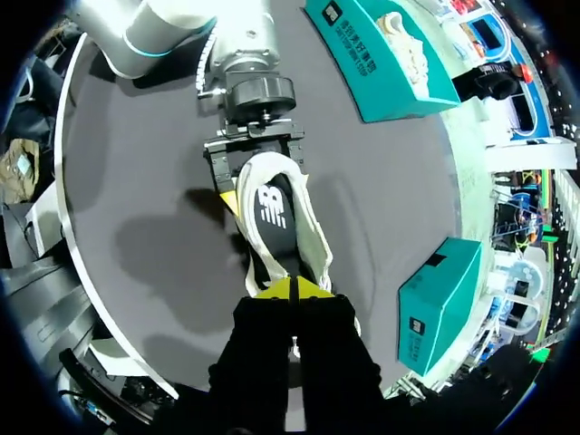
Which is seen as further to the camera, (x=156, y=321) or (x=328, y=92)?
(x=328, y=92)

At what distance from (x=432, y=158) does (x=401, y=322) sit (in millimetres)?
486

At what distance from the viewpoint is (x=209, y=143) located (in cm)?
20.7

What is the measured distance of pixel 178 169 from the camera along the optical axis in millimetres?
244

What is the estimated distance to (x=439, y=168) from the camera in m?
0.462

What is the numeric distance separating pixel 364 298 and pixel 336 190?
0.802 feet

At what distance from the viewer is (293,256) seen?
0.263 meters

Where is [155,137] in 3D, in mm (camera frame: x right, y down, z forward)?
(-215, -111, 226)

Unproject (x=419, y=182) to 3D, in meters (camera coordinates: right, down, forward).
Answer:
(0.323, -0.067, 0.419)

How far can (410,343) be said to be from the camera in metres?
0.383

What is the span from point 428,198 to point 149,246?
0.630m

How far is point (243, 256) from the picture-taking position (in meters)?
0.281

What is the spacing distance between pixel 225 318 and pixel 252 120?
11.98 inches

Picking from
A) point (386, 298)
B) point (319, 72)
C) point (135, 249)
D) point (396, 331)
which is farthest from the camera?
point (396, 331)

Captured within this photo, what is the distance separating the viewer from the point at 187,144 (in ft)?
0.806

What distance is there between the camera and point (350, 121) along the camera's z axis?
340 mm

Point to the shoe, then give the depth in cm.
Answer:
(314, 247), 23.3 cm

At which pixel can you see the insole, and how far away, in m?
(273,213), 0.250 m

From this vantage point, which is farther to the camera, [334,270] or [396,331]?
[396,331]
